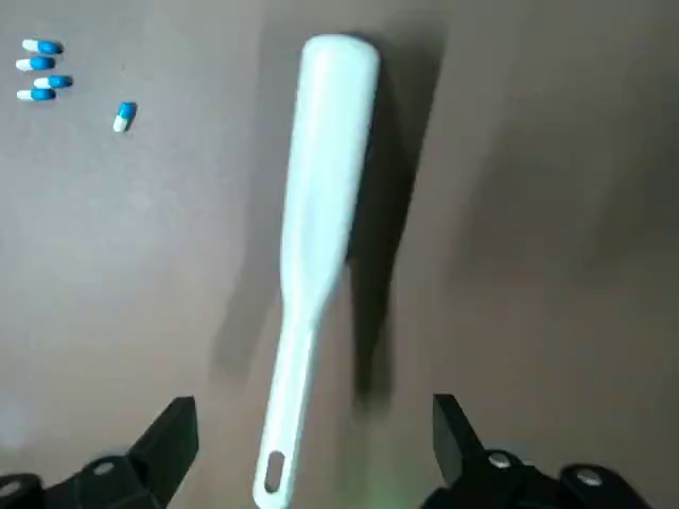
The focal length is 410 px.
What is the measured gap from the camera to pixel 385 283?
0.290 metres

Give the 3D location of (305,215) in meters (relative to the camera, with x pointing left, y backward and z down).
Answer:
(0.020, -0.228, -0.022)

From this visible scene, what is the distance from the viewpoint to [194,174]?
0.278 metres

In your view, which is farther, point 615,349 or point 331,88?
point 615,349

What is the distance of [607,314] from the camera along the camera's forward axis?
11.07 inches

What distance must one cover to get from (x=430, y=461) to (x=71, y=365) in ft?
1.009

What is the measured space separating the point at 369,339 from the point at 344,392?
0.052m

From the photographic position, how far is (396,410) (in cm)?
32.4

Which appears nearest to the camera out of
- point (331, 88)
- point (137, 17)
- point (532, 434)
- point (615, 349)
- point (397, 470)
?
point (331, 88)

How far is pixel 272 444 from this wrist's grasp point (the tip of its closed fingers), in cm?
11.1

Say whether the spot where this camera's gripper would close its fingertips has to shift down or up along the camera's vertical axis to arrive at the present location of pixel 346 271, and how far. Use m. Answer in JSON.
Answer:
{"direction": "up", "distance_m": 0.044}

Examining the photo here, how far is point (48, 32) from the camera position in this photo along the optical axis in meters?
0.256

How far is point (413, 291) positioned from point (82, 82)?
0.260 metres

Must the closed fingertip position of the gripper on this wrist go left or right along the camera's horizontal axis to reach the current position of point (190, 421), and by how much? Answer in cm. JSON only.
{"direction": "left", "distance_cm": 4.3}

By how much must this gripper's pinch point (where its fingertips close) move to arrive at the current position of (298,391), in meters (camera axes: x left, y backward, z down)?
(0.017, -0.088, 0.026)

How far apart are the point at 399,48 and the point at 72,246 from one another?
26.8cm

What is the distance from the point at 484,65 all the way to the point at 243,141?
155mm

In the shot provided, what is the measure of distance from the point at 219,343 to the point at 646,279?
1.005 ft

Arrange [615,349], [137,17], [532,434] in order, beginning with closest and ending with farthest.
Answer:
1. [137,17]
2. [615,349]
3. [532,434]

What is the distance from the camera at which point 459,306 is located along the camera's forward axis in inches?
11.42

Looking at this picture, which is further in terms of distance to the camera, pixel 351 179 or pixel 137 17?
pixel 137 17

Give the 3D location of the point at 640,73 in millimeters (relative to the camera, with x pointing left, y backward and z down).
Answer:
(-171, -233, -104)

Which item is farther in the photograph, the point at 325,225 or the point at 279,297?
the point at 279,297

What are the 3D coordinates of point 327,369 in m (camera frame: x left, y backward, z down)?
(0.011, -0.318, 0.088)

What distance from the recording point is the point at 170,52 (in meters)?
0.253

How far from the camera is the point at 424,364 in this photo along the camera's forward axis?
0.308 meters

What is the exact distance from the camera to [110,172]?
0.282 m
